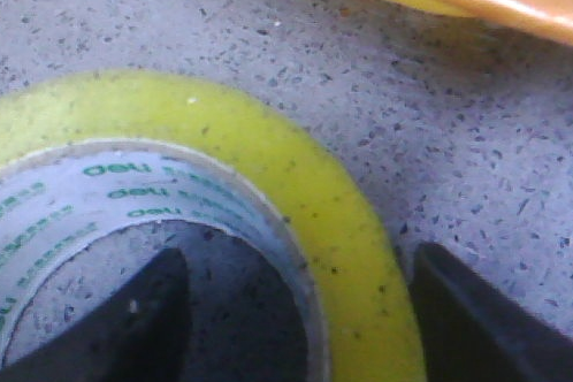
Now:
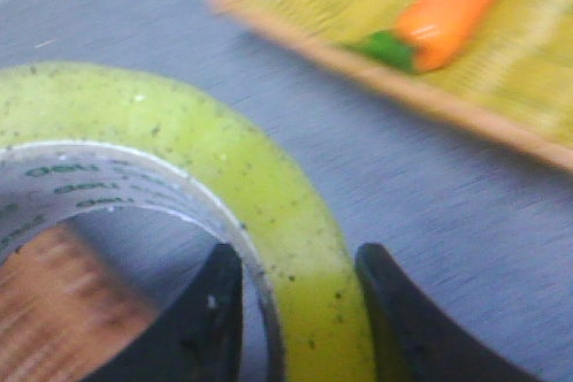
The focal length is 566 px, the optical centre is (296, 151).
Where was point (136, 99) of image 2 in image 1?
moved
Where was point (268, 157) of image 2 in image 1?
moved
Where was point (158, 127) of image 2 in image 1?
moved
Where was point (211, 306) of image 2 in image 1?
on the gripper
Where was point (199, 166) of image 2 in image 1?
moved
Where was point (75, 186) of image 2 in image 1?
moved
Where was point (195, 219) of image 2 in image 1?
moved
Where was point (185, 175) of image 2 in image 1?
moved
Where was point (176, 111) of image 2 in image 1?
moved
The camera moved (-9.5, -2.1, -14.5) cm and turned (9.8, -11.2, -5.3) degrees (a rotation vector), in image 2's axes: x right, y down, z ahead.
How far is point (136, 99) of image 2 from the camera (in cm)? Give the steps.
In image 1: it moved, so can't triangulate
Depth ~ 10.5 cm
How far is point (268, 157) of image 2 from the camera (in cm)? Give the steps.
In image 1: it moved, so can't triangulate
Depth ~ 10.3 cm
